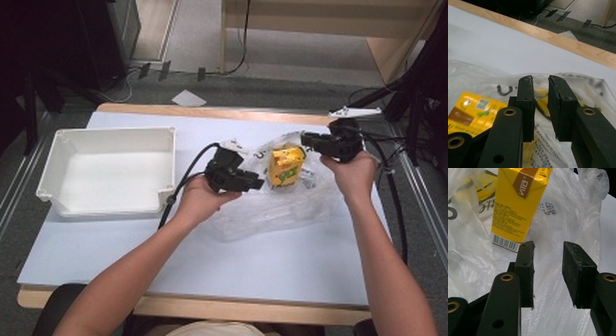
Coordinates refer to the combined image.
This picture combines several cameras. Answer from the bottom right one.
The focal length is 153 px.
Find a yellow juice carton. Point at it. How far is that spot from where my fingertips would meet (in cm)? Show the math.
Where the fingertips would meet: at (546, 254), depth ≈ 11.2 cm
Yellow juice carton: at (520, 202), depth ≈ 13.7 cm
Forward = object depth − fingertip depth = 13.7 − 11.2 = 2.5 cm
Right of the fingertips ≈ -2.2 cm
Down from the fingertips ≈ -4.7 cm
Distance = √(forward² + right² + down²) = √(2.5² + (-2.2)² + (-4.7)²) = 5.8 cm
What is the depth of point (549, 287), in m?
0.19
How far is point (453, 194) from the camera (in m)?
0.18
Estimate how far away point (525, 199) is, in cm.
13.3
